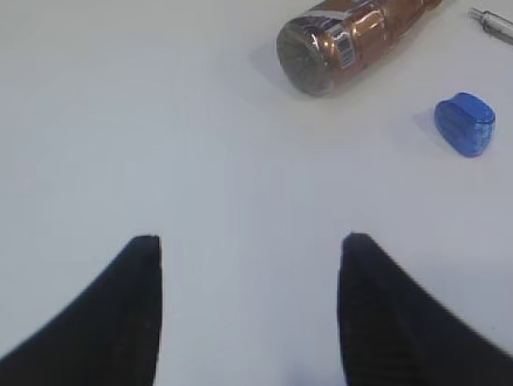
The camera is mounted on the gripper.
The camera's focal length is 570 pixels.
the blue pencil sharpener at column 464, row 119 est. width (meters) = 0.04
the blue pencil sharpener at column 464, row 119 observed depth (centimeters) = 38
